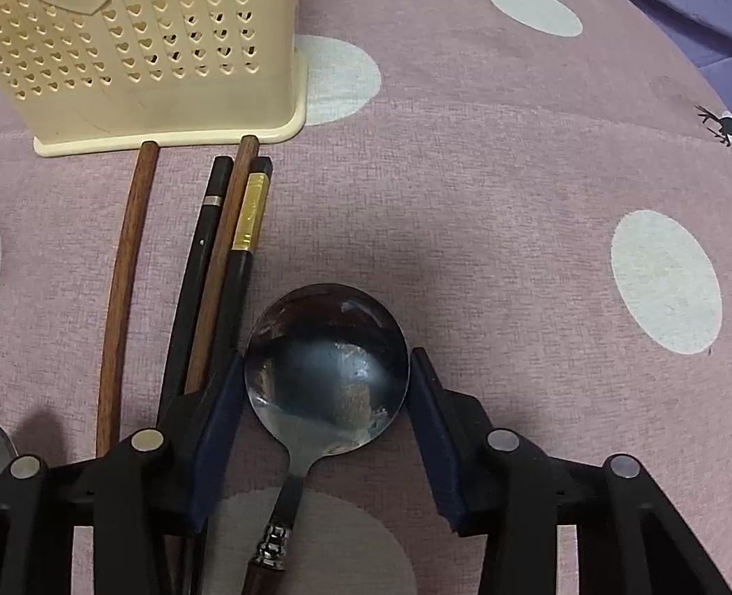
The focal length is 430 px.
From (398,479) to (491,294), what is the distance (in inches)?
2.68

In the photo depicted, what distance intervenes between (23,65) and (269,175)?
11.2 centimetres

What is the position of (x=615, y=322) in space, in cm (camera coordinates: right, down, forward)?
(9.5, 1.2, 14.4)

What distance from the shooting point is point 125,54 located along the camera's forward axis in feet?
0.37

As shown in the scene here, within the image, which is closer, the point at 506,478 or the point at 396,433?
the point at 506,478

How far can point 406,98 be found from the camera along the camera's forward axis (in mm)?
176

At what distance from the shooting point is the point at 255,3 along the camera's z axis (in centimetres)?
10.4

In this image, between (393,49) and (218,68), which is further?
(393,49)

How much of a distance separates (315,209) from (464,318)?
65 mm

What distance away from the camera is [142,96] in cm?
13.2

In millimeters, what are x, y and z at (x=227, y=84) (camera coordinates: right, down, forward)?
(-48, -75, 133)

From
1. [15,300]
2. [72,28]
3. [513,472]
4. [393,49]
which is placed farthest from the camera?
[393,49]

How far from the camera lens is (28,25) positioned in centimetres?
8.9

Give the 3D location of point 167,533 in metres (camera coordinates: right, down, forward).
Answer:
(-0.035, 0.046, 0.065)

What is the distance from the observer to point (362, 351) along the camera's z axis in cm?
10.9

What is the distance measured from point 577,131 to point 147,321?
0.20 meters

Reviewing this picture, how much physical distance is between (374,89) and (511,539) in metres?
0.18

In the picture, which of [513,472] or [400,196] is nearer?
[513,472]

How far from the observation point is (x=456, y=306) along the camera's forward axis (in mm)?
141

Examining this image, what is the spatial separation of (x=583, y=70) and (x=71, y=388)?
0.958 feet

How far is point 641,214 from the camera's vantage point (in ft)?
0.54

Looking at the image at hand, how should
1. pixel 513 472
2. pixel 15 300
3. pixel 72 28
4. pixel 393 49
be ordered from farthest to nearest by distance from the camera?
pixel 393 49 > pixel 15 300 > pixel 72 28 > pixel 513 472

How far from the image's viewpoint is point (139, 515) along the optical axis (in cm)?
5.7
